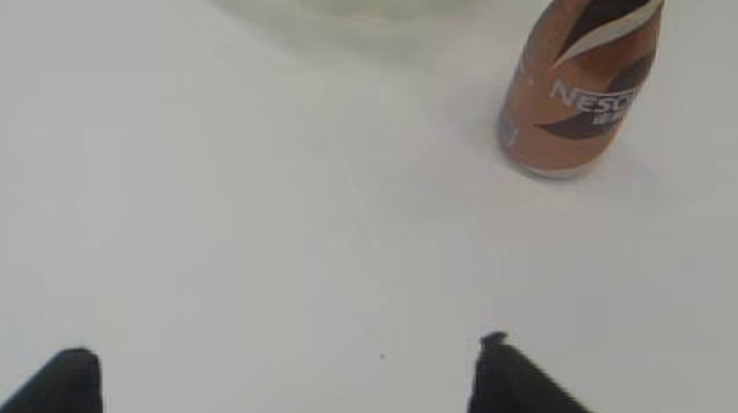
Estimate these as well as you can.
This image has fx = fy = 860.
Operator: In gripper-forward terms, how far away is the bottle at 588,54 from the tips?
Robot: About 28.1 cm
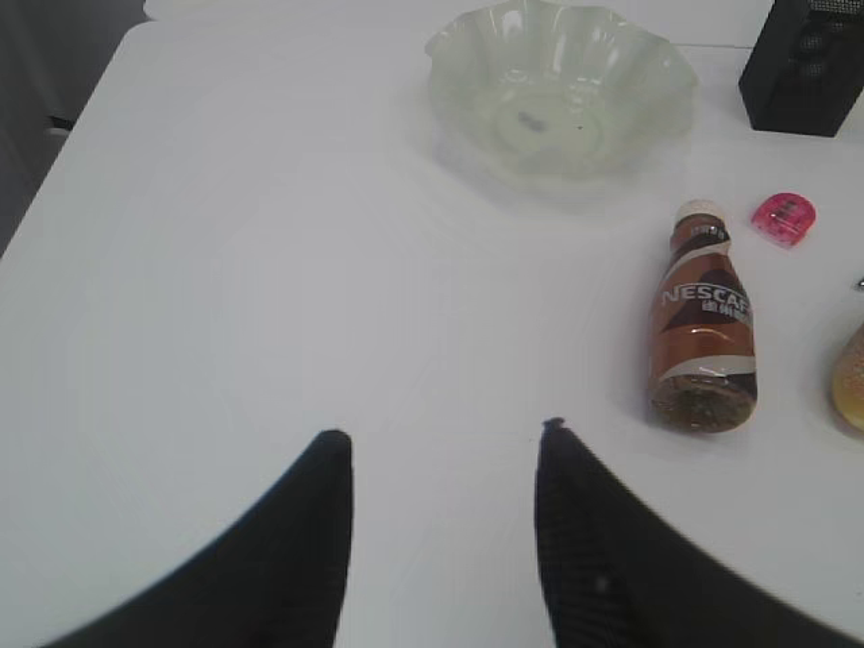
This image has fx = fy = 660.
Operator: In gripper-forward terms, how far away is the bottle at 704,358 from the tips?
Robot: About 22.4 cm
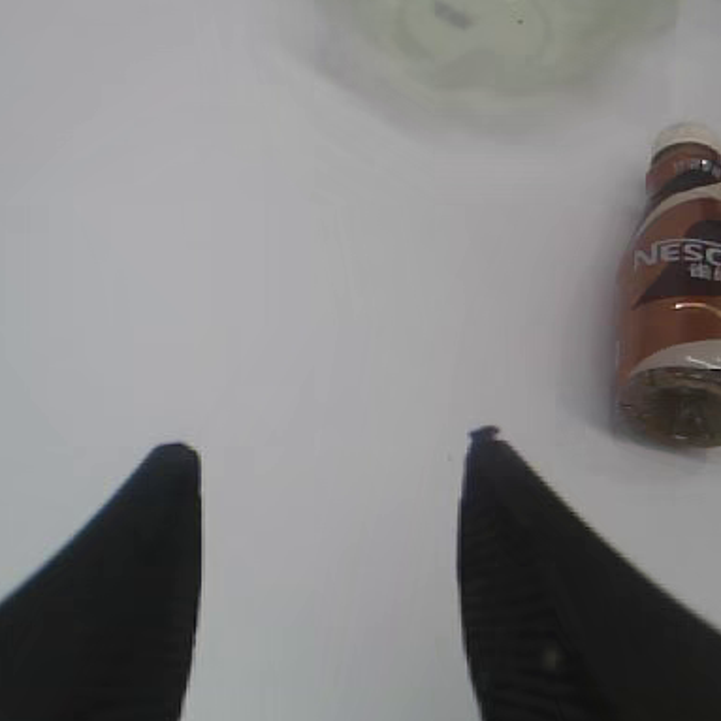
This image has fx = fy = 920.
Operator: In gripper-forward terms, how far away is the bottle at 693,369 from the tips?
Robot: About 21.5 cm
